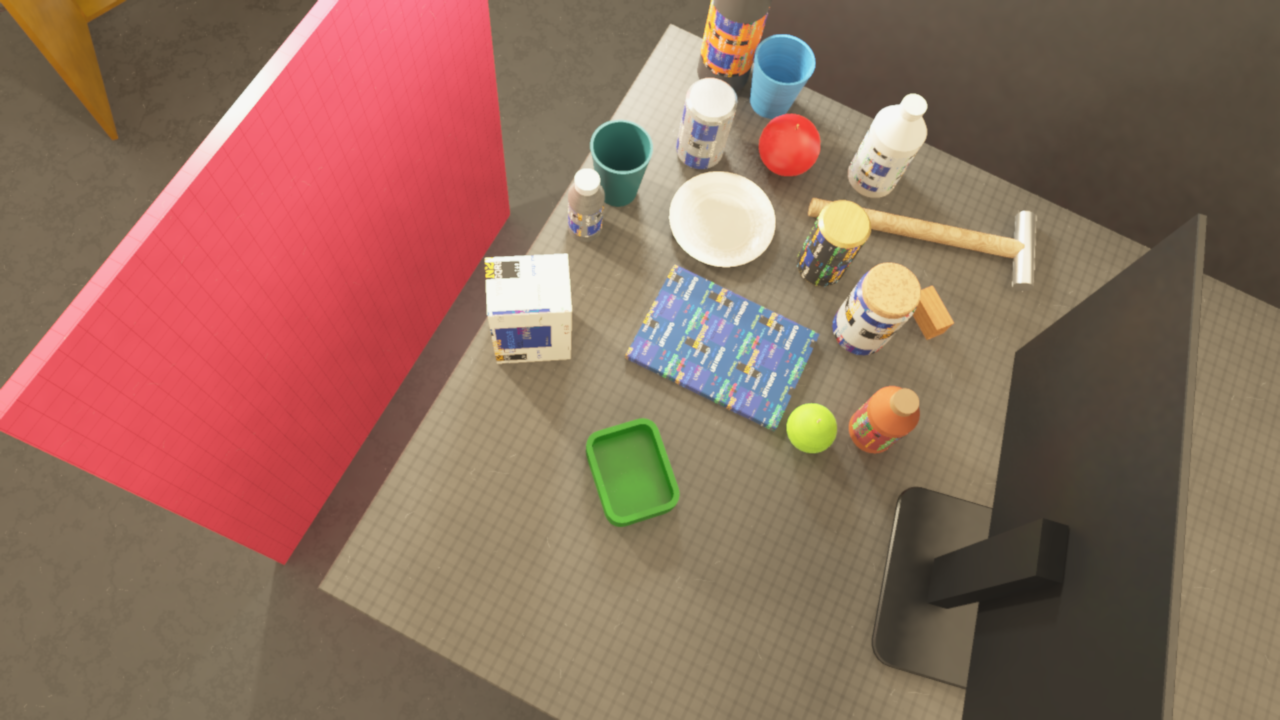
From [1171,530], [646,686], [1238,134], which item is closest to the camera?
[1171,530]

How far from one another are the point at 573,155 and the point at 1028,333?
53.33 inches

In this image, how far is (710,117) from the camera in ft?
3.86

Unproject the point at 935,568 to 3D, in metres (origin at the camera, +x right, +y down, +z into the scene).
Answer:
(0.353, 0.249, 1.107)

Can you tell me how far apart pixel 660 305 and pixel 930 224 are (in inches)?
15.37

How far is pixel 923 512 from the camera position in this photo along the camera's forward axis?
44.85 inches

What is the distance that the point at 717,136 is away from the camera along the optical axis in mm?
1215

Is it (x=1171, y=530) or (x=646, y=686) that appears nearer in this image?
(x=1171, y=530)

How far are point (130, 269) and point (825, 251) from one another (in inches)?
31.70

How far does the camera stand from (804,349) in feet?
3.93

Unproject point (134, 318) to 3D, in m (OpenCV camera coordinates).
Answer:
(-0.583, -0.048, 1.070)

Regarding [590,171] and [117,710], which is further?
[117,710]

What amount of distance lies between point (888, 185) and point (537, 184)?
1.18 metres

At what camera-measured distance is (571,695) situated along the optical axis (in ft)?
3.43

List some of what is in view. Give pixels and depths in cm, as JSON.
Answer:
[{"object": "hammer", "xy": [963, 238], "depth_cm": 126.0}, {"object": "block", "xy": [931, 314], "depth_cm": 120.3}]

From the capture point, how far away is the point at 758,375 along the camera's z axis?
1180 mm

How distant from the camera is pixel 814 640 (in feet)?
3.56

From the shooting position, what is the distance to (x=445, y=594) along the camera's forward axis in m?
1.07
